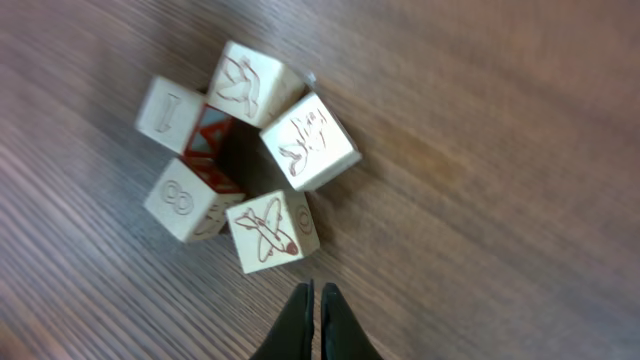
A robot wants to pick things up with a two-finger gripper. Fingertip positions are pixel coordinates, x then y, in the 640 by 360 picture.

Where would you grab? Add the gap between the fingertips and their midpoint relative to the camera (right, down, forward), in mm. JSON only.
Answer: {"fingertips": [[203, 68], [253, 155]], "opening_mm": 56, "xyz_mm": [-47, -36, 170]}

